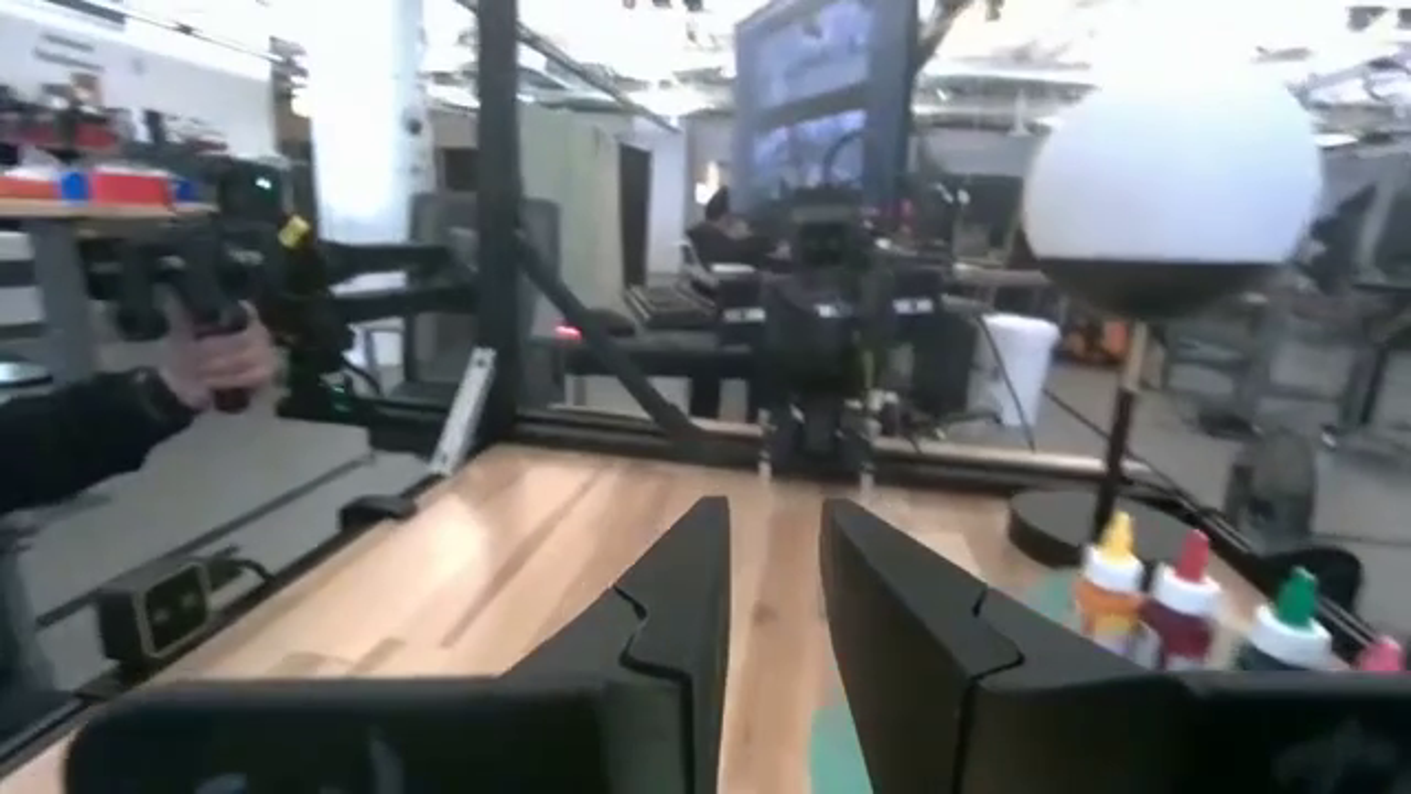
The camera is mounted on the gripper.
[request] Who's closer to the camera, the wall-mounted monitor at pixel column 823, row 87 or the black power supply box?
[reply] The black power supply box is nearer the lens.
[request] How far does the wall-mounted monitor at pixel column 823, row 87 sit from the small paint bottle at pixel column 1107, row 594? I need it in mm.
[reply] ~955 mm
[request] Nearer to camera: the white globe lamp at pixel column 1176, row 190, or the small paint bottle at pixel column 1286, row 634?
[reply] the small paint bottle
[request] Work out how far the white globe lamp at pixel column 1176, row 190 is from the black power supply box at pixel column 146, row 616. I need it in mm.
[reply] Around 700 mm, point to point.
